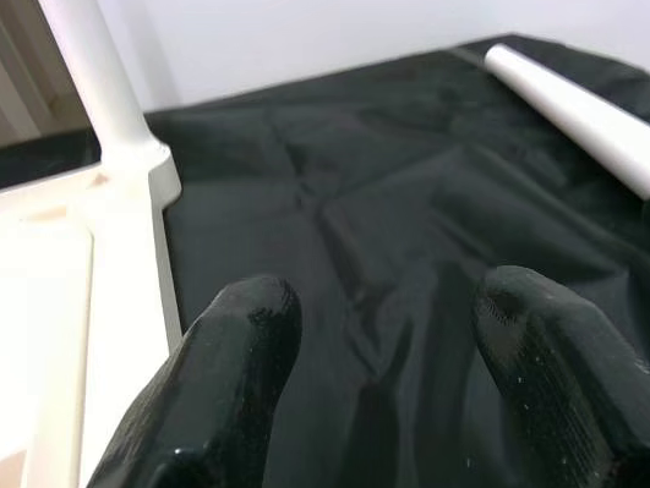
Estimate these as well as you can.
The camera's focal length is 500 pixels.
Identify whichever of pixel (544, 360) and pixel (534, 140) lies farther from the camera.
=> pixel (534, 140)
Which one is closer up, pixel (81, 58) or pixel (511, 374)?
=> pixel (511, 374)
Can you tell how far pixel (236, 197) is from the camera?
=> 381 mm
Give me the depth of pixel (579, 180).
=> 341 mm
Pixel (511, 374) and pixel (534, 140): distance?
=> 361 mm
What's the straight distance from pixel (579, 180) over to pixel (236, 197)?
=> 246 mm
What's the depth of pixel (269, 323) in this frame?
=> 80 mm
